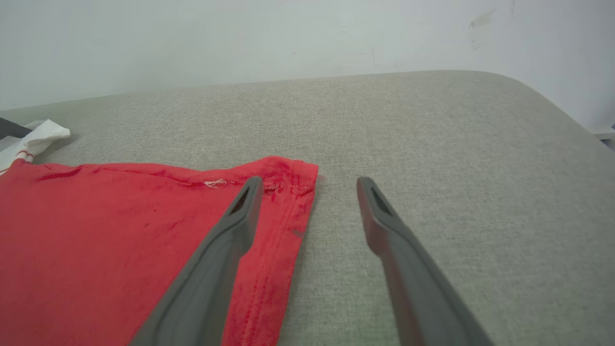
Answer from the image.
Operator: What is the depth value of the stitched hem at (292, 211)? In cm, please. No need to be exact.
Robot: 16
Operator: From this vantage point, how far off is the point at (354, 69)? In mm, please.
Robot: 514
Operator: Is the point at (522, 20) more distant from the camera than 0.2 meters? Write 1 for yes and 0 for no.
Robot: 1
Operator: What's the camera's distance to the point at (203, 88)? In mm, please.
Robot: 351
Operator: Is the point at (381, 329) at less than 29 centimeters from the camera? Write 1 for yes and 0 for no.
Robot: 1
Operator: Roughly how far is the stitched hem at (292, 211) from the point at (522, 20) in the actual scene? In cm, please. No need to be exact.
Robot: 61
